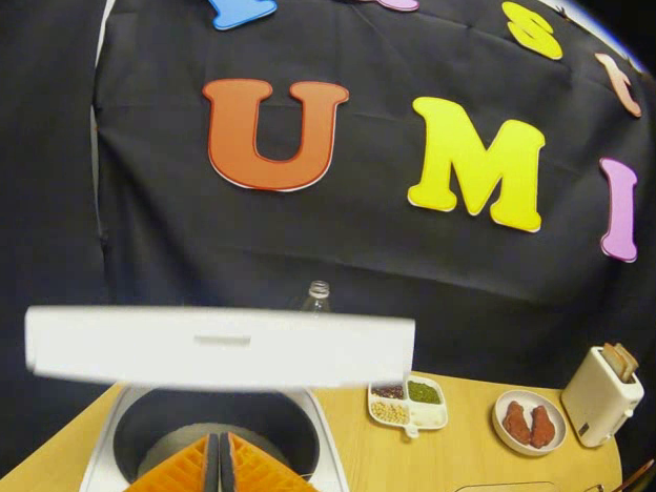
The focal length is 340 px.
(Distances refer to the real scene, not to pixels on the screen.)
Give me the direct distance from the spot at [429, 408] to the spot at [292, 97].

731 mm

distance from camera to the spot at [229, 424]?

297 mm

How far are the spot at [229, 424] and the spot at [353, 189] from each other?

552 mm

